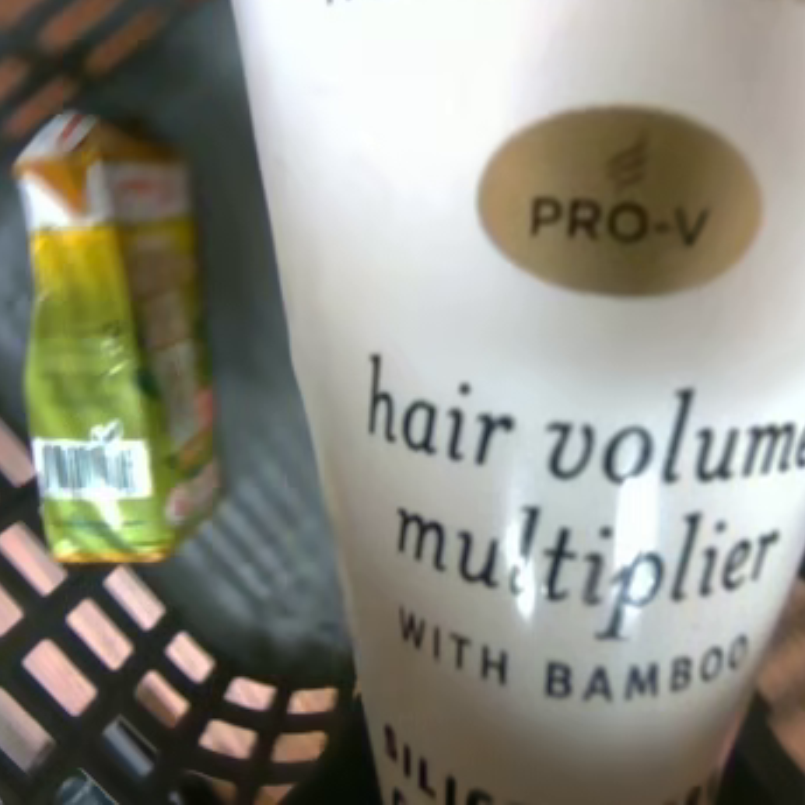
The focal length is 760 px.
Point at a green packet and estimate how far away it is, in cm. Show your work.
Pixel: (120, 395)
Edge pixels: (100, 122), (131, 562)
Apparent size = √((131 − 100)² + (562 − 122)²) = 441 px
Actual size ≈ 13.9 cm
Distance = focal length × actual size ÷ apparent size = 760 × 13.9 ÷ 441 = 24.0 cm
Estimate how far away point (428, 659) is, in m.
0.060
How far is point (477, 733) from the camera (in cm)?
6.0
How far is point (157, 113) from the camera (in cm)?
26.3
